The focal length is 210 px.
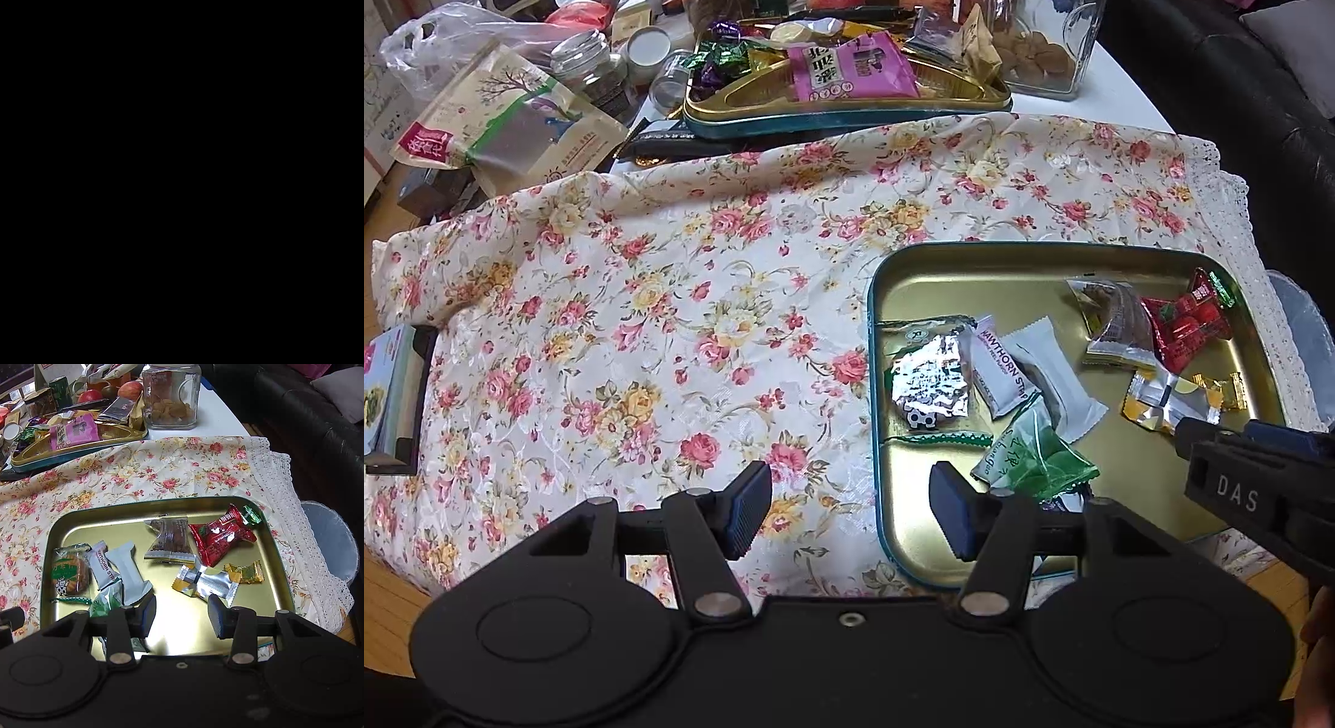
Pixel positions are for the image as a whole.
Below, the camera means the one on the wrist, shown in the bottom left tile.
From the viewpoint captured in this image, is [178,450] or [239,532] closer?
[239,532]

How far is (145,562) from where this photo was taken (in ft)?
0.900

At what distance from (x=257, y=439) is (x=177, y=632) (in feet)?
1.261

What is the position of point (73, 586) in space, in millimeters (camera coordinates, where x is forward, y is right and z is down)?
(231, -134, 50)

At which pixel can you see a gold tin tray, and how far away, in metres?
(275, 565), 0.260 metres

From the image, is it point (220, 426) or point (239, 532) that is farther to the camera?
point (220, 426)

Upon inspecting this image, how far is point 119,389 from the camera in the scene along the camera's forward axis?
0.449m

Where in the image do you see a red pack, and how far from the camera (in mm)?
(220, 534), 266 mm

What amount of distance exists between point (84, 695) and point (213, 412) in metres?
0.633

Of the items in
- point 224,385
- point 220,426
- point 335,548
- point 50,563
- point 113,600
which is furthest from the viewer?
point 224,385

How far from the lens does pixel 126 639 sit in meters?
0.066

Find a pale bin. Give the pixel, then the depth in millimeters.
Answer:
(329, 541), 418 millimeters

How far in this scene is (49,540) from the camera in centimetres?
24.7

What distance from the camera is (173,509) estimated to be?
11.99 inches

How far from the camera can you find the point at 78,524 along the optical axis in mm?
290

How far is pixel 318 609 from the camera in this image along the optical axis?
0.247 metres

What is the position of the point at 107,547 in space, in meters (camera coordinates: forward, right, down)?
(0.280, -0.105, 0.002)

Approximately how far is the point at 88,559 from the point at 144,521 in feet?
0.303

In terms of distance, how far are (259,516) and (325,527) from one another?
264 millimetres

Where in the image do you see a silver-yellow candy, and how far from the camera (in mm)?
(206, 581), 251 mm

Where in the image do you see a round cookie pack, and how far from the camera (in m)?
[69, 572], 0.235 m

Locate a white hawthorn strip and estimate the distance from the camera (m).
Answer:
(103,567), 0.254 m

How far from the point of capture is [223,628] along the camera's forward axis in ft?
0.292
